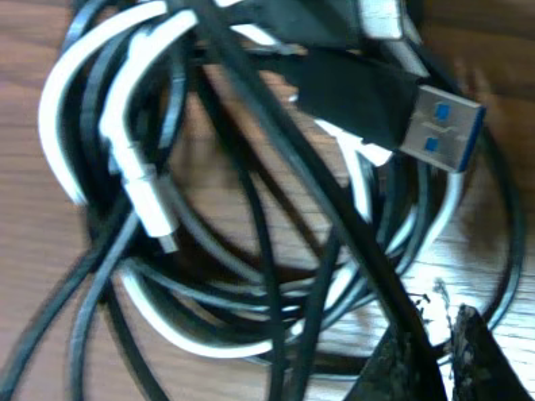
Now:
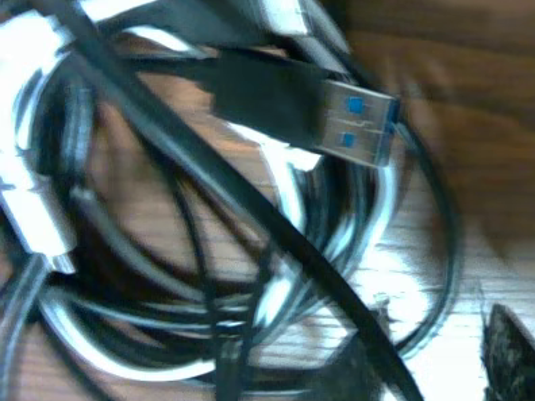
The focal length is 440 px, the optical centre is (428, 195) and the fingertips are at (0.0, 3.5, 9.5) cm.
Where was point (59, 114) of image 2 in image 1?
[151, 103]
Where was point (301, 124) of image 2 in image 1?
[386, 126]
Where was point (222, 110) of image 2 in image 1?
[306, 104]
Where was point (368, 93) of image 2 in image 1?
[455, 100]
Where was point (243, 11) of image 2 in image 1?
[341, 14]
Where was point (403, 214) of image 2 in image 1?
[464, 209]
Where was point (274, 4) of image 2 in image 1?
[372, 9]
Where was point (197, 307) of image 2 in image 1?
[259, 289]
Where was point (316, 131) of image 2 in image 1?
[400, 133]
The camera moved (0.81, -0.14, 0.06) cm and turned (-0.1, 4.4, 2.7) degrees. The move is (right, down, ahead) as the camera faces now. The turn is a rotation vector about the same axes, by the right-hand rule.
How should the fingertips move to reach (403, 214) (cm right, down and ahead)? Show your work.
Match in image 1: (464, 209)
Lens distortion: small
Without the rotation = (464, 209) rotated by (0.1, -4.4, -2.7) degrees = (431, 207)
Parallax in x = 431 − 403 = 28 px
Pixels from centre = 431 − 428 = 3 px
Depth = (focal length × move right − pixels from centre × move ahead) ÷ parallax = (440 × 0.81 − 3 × 0.06) ÷ 28 = (356.4 − 0.18) ÷ 28 = 356.22 ÷ 28 = 12.7 cm
Right of the camera = (x − centre x) × depth ÷ focal length = (403 − 428) × 12.7 ÷ 440 = -0.7 cm
Down from the camera = (y − centre y) × depth ÷ focal length = (214 − 195) × 12.7 ÷ 440 = 0.5 cm
Offset = (right, down, depth) − fingertips = (-0.7, 0.5, 12.7) − (0.0, 3.5, 9.5) = (-0.7, -3.0, 3.2) cm
Between the fingers? no
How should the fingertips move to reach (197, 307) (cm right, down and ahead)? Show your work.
Match in image 1: (259, 289)
Lens distortion: small
Without the rotation = (259, 289) rotated by (0.1, -4.4, -2.7) degrees = (224, 300)
Parallax in x = 224 − 197 = 27 px
Pixels from centre = 224 − 428 = -204 px
Depth = (focal length × move right − pixels from centre × move ahead) ÷ parallax = (440 × 0.81 − (-204) × 0.06) ÷ 27 = (356.4 − (-12.24)) ÷ 27 = 368.64 ÷ 27 = 13.7 cm
Right of the camera = (x − centre x) × depth ÷ focal length = (197 − 428) × 13.7 ÷ 440 = -7.2 cm
Down from the camera = (y − centre y) × depth ÷ focal length = (307 − 195) × 13.7 ÷ 440 = 3.5 cm
Offset = (right, down, depth) − fingertips = (-7.2, 3.5, 13.7) − (0.0, 3.5, 9.5) = (-7.2, 0.0, 4.2) cm
Between the fingers? no
